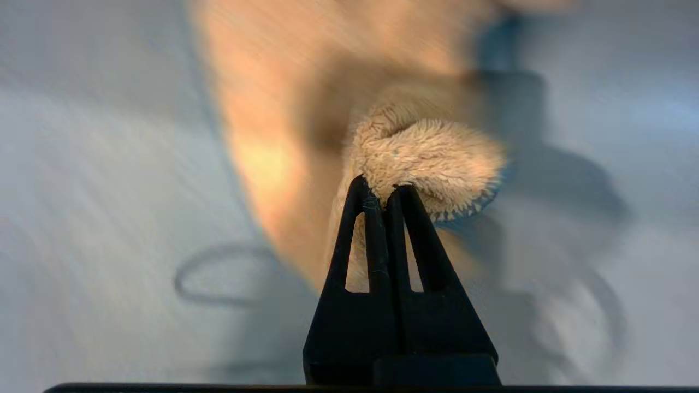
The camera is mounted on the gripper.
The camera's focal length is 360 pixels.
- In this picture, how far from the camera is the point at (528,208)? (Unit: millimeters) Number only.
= 174
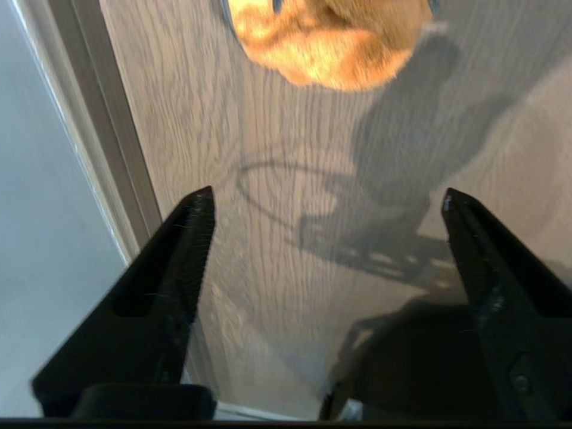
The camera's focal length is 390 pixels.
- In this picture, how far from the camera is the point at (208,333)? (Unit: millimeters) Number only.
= 753
